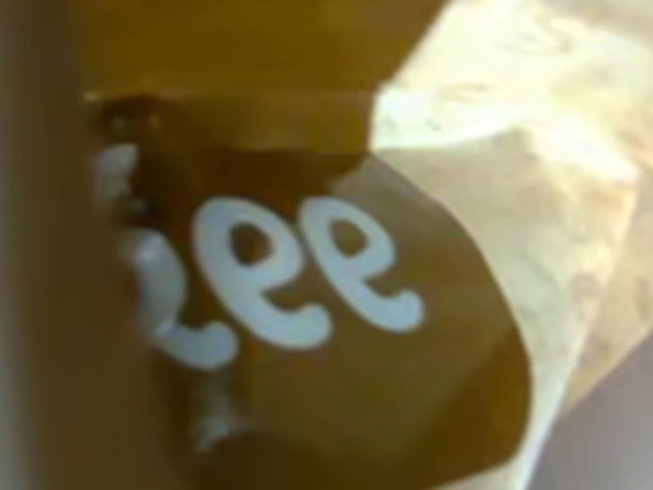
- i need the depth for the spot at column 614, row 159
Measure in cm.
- ~15.7 centimetres
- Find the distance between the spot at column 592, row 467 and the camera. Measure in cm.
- ~15.7 centimetres
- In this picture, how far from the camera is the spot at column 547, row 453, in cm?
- ~15.6 centimetres
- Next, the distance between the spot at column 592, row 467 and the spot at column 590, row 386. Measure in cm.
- ~1.4 centimetres
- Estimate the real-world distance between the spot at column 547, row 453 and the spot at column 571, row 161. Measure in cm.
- ~4.9 centimetres
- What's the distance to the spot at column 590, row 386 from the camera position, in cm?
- ~15.6 centimetres
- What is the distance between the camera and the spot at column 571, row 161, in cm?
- ~15.5 centimetres
